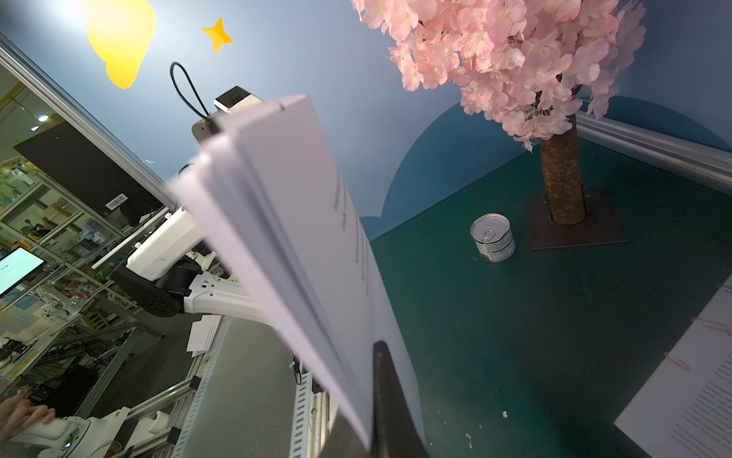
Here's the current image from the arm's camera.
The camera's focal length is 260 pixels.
1. What's the spatial distance between pixel (622, 357) and pixel (541, 267) in centimetres?
16.9 cm
2. What's the depth to pixel (517, 379) in centimetres?
39.6 cm
3. Pixel (517, 379) from pixel (484, 332), distance in centimetres?
8.3 cm
4. Distance between pixel (191, 371) and pixel (442, 130) please
(Unit: centimetres)
108.3 cm
5. Quick one: depth of pixel (484, 332) in centimetres?
46.9 cm
6. Which one's nearer, pixel (541, 267) or pixel (622, 357)?
Pixel (622, 357)
7. 40 cm — is pixel (147, 208) closer than that to the camera?
No
8. Which of these two is further from the camera: pixel (442, 130), pixel (191, 371)?
Pixel (191, 371)
